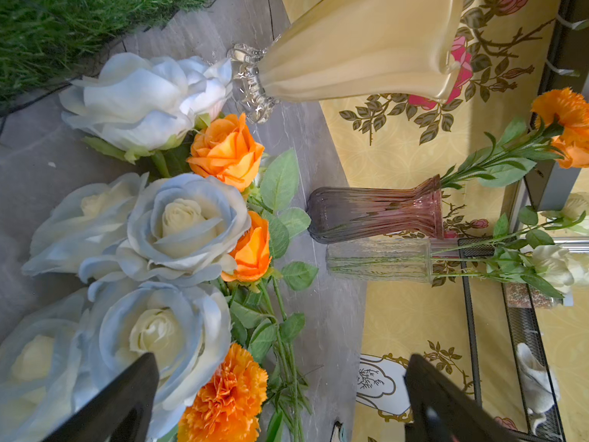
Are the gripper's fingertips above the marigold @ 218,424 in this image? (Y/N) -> Y
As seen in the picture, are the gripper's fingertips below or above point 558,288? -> Below
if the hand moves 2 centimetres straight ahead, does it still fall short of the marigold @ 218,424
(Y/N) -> Y
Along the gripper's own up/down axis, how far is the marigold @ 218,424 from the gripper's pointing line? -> Down by 12.2 centimetres
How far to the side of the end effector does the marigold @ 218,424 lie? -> Left by 4.4 centimetres
